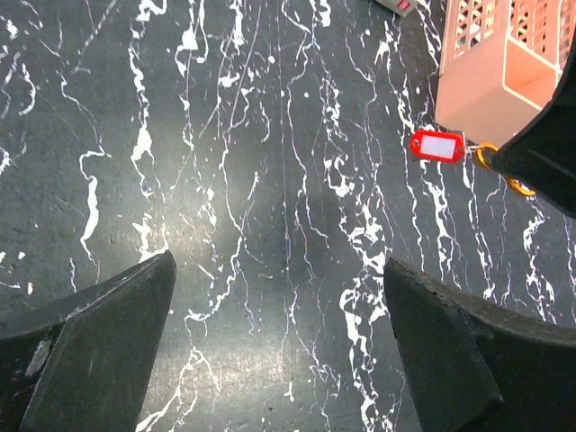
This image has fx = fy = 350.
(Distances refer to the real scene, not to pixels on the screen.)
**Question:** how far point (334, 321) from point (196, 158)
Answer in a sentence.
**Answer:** Point (334, 321) and point (196, 158) sit about 19.5 cm from each other.

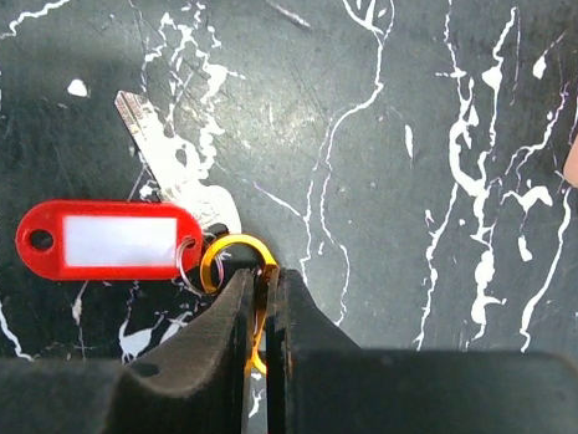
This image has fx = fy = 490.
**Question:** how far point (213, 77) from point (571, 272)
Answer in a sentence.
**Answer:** Point (213, 77) and point (571, 272) sit about 16.4 cm from each other.

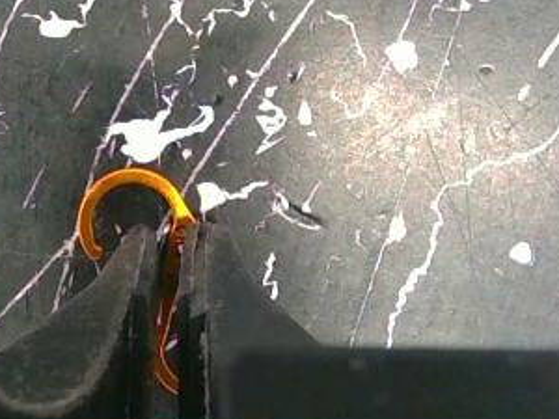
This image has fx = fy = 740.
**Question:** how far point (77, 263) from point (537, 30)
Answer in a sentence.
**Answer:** Point (77, 263) and point (537, 30) sit about 10.8 cm from each other.

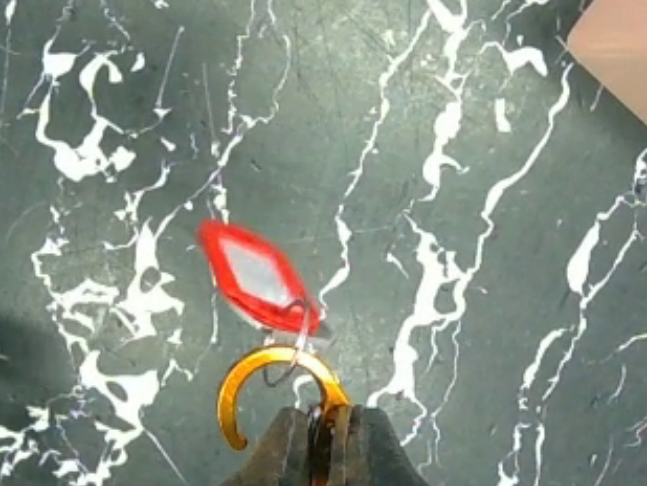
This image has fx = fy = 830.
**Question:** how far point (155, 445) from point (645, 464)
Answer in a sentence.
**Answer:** Point (155, 445) and point (645, 464) sit about 20.3 cm from each other.

